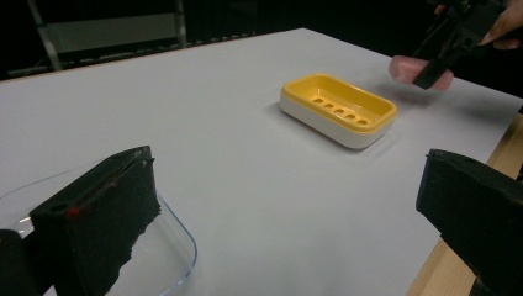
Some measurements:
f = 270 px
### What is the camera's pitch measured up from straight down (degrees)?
Approx. 52°.

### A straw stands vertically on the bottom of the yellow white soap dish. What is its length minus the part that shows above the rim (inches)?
Approx. 1in.

